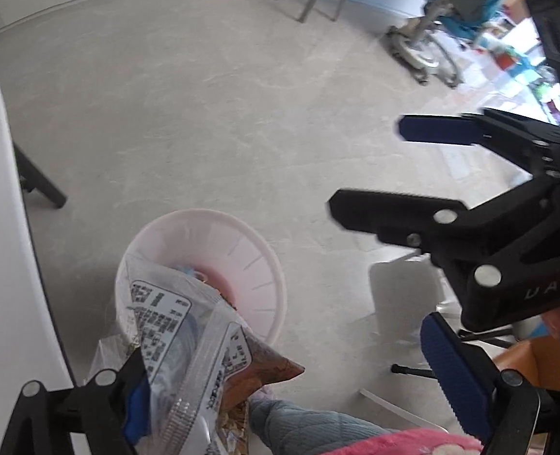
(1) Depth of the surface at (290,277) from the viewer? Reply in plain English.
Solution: Measured from the camera, the surface at (290,277) is 38.8 in away.
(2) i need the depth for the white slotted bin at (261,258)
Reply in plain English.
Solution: The camera is separated from the white slotted bin at (261,258) by 17.9 in.
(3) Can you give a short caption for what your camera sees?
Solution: A black gripper holds crumpled clear packaging over a pale round bin.
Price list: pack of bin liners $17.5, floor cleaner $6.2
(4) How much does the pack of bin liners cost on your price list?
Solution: The pack of bin liners costs $17.5.
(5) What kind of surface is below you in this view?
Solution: A smooth grey floor
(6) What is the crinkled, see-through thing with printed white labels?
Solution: Plastic packaging
